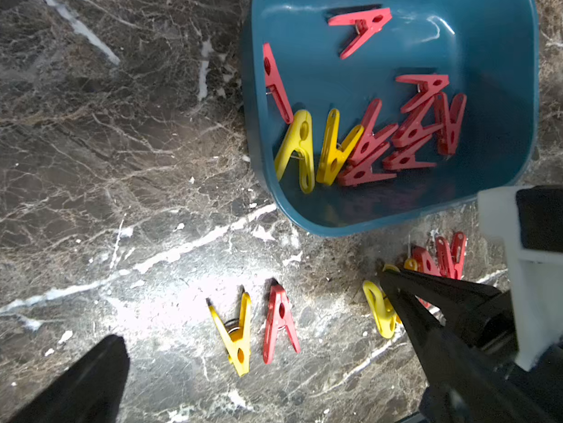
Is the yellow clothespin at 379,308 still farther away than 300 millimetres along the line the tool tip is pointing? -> No.
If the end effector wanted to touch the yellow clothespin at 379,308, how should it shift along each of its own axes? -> Right: 93 millimetres / down: 132 millimetres / forward: 126 millimetres.
